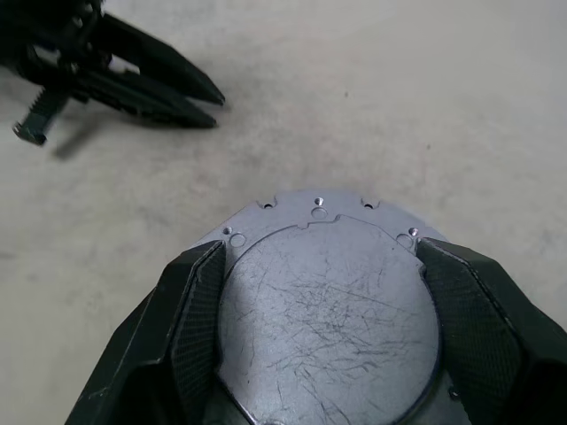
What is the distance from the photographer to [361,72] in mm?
231

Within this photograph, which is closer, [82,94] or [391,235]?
[391,235]

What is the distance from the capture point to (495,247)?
14.2 cm

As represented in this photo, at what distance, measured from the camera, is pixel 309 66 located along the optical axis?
23.7 cm

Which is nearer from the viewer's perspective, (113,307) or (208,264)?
(208,264)

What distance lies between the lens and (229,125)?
19.8cm

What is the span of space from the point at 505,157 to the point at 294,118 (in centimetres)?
11.2

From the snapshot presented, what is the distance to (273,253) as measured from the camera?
0.330 ft

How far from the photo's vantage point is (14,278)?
0.137 metres

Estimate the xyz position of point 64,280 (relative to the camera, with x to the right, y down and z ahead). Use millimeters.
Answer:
(-85, 27, 136)

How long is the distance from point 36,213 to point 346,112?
16.8cm

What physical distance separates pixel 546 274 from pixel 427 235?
0.219 feet

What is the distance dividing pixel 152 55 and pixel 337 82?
11.2cm

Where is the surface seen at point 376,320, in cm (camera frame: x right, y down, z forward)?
(2.4, 2.7, 8.8)

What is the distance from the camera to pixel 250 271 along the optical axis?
0.321ft

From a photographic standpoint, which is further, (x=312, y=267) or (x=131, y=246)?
(x=131, y=246)

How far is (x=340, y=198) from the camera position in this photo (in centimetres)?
11.3
